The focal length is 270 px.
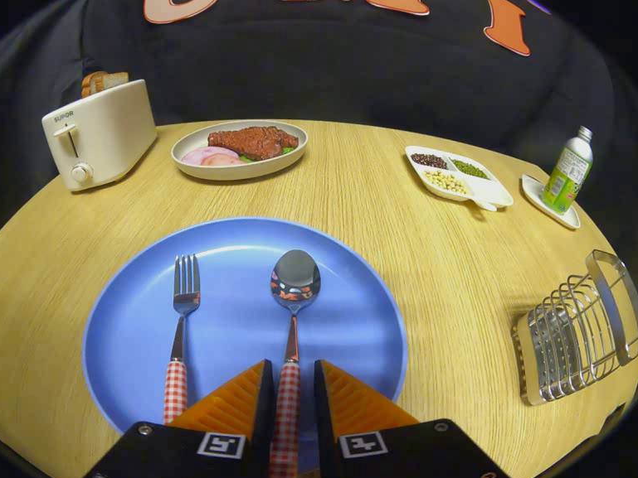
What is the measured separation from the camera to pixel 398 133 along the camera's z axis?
1.680 ft

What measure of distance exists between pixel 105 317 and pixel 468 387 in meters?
0.26

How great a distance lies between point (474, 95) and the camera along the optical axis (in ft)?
1.64

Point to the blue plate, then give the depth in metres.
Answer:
[245, 323], 0.166 metres

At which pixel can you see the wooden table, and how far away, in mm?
(420, 277), 215 mm

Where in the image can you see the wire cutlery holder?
[577, 331]

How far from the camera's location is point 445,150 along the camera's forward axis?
46.6cm

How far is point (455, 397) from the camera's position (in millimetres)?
134

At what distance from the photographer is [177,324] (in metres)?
0.15

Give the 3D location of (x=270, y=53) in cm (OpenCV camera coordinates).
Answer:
(-9.6, -50.4, 48.5)

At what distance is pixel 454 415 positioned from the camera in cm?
12.3

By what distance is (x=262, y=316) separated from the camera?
0.17 meters

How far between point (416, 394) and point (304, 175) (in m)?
0.29

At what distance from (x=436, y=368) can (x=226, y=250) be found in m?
0.19

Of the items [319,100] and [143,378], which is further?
[319,100]

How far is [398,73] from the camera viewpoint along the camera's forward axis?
49.9 centimetres

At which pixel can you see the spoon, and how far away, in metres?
(290, 335), 0.154 metres

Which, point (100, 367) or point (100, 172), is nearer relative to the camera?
point (100, 367)

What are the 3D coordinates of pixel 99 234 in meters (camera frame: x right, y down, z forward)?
(-0.237, -0.011, 0.227)

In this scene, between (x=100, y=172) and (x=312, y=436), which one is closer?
(x=312, y=436)

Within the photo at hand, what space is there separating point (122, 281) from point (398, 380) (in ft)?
0.64

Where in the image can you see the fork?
(180, 327)
